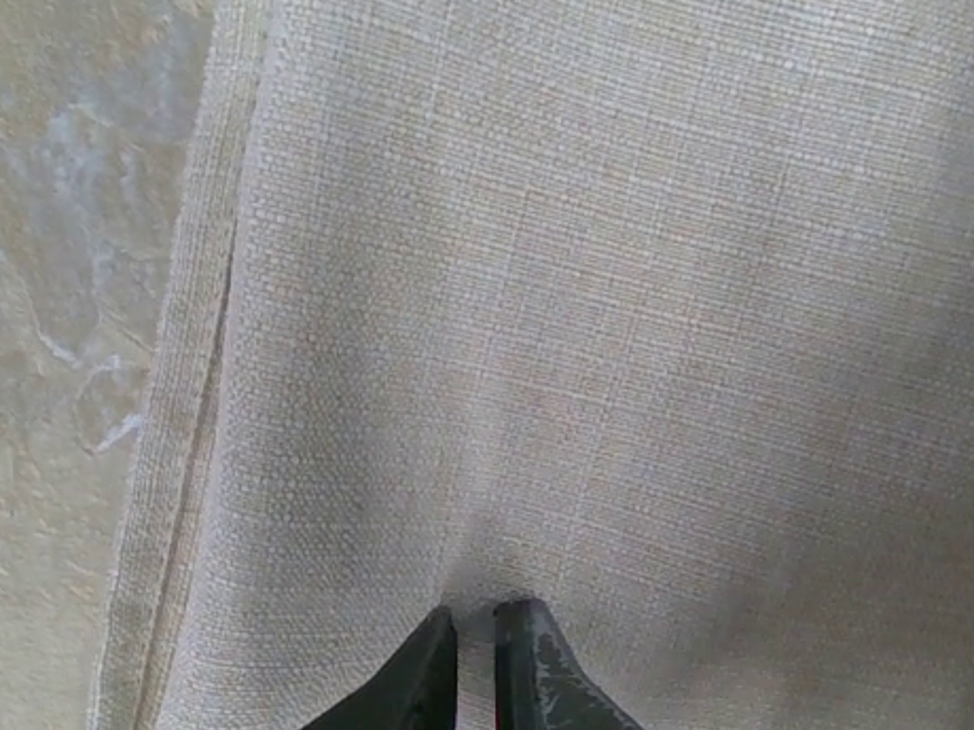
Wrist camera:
* **the cloth seen at (765, 309) offset from gripper (L/R) (m; positive means right):** +0.041
* **gripper advance to level with the cloth seen at (765, 309) (m):** 0.027
